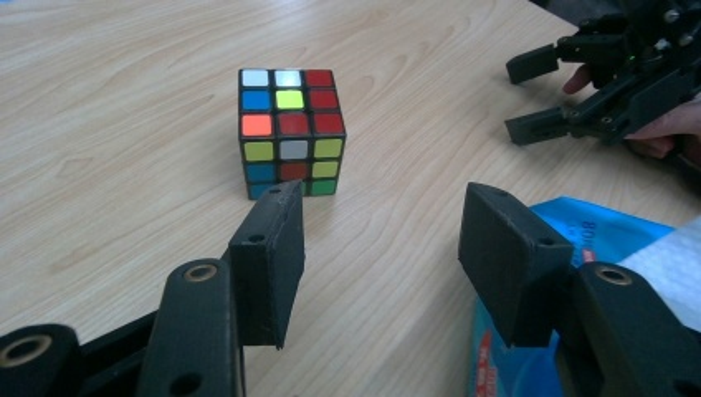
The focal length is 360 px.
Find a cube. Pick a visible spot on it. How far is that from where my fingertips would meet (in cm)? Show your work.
Where the fingertips would meet: at (381, 222), depth ≈ 11.4 cm
Cube: at (290, 116), depth ≈ 19.3 cm
Forward = object depth - fingertip depth = 19.3 - 11.4 = 7.9 cm
Right of the fingertips ≈ -4.2 cm
Down from the fingertips ≈ -5.2 cm
Straight-line distance = sqrt(forward^2 + right^2 + down^2) = sqrt(7.9^2 + (-4.2)^2 + (-5.2)^2) = 10.3 cm
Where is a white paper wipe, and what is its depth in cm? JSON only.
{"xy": [665, 262], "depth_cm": 12.9}
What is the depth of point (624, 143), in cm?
31.1
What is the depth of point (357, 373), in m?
0.18
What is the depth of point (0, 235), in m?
0.19
